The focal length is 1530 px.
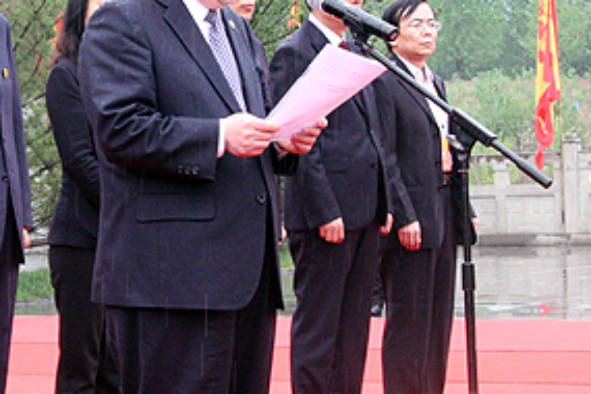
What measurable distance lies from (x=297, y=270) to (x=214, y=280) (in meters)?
2.07

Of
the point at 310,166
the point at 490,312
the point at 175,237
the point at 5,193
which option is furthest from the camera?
the point at 490,312

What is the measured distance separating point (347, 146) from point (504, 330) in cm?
448

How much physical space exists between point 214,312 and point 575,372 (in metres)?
4.40

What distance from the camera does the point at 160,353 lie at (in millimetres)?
2923

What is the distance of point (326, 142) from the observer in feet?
16.3

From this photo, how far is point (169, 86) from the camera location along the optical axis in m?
2.98

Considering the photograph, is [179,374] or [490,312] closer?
[179,374]

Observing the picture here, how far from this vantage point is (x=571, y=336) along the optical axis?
28.6 ft

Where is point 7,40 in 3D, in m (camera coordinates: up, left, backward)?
(0.42, 0.77, -4.06)

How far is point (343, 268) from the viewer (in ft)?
16.2

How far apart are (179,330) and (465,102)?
33.2 metres

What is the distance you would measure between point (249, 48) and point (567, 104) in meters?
31.6

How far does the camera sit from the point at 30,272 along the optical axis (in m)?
16.8

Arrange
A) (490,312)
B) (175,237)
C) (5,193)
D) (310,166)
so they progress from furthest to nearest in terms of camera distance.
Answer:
(490,312)
(310,166)
(5,193)
(175,237)

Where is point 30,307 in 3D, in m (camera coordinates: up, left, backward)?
(-0.99, 2.38, -13.61)

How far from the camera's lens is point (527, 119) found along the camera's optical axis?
34.6 metres

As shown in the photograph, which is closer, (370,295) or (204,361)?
(204,361)

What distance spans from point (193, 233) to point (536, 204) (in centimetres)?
2139

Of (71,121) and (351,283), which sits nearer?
(71,121)

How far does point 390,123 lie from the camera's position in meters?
5.19

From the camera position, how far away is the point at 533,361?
24.6 ft

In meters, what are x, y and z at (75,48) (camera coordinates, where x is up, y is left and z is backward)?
(0.42, 0.62, -4.28)
